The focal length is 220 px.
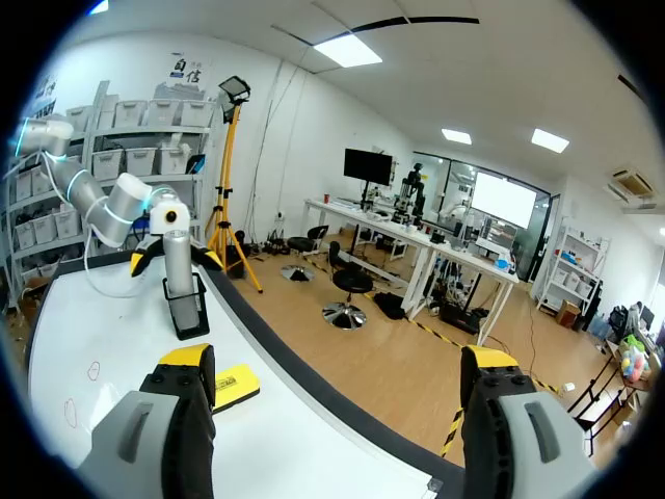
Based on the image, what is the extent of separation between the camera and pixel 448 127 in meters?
3.40

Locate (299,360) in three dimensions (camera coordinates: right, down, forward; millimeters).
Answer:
(-70, 194, 365)

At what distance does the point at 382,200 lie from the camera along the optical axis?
136.11 inches

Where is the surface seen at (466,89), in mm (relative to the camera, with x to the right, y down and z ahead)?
(1684, -2160, 1891)

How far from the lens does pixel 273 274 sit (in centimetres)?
226.2

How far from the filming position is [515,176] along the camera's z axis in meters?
3.79

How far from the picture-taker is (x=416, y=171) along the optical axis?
355.7 cm

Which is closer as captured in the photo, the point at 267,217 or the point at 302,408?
the point at 302,408

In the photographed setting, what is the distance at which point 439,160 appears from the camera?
4971 mm

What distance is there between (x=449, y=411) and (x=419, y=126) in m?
4.88

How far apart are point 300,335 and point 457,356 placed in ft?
4.20

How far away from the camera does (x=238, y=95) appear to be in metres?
1.29

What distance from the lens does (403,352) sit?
147.4cm

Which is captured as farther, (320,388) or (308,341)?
(308,341)

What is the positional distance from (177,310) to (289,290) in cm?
176.8

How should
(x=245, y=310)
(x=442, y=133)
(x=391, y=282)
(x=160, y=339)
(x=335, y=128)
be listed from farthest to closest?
1. (x=442, y=133)
2. (x=335, y=128)
3. (x=391, y=282)
4. (x=245, y=310)
5. (x=160, y=339)

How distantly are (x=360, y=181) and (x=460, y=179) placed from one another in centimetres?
285.8

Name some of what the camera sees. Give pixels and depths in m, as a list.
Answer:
- holder (188, 308): 0.311 m
